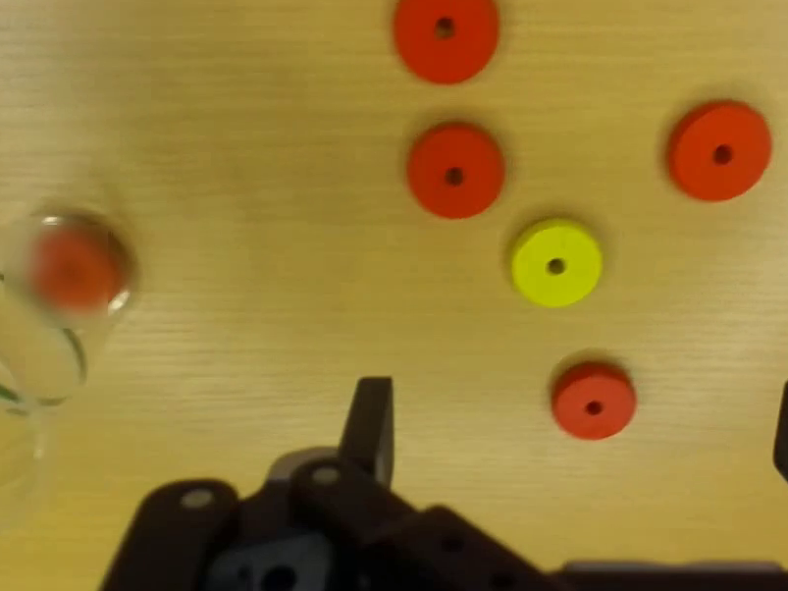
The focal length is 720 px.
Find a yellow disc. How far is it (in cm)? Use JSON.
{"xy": [543, 282], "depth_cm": 29.4}
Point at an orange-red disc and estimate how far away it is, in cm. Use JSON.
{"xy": [78, 266], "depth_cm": 28.5}
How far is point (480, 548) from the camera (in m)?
0.091
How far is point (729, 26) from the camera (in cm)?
25.5
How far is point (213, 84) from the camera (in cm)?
27.2
